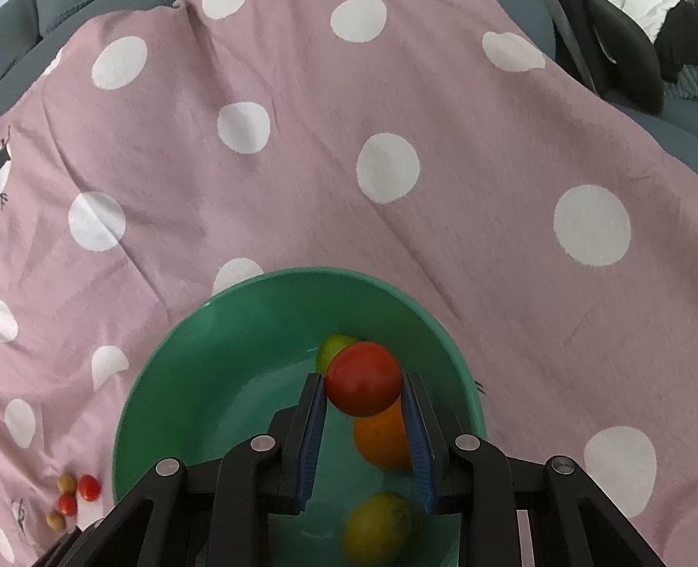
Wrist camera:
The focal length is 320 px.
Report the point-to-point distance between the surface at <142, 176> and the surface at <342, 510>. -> roughly 34.4 centimeters
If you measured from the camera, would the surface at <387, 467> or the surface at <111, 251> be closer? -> the surface at <387, 467>
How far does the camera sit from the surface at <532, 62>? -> roughly 21.3 centimeters
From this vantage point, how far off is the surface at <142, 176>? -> roughly 27.4 centimeters
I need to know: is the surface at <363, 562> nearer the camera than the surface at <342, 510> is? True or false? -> true
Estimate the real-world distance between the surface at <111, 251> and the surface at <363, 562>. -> roughly 35.1 centimeters
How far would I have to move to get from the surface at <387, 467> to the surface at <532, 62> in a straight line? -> roughly 34.7 centimeters
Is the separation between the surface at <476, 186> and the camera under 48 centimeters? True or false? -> true
